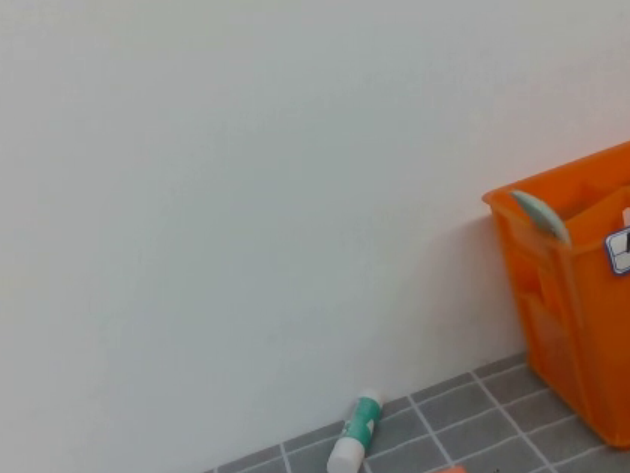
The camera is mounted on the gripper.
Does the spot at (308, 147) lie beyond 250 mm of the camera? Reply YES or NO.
YES.
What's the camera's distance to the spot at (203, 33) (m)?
0.564 m.
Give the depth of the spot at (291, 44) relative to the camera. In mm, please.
574 mm.
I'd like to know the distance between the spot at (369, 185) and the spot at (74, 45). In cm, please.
20.4 cm.
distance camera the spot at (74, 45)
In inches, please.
21.8 in.
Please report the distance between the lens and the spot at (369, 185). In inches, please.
24.0 in.
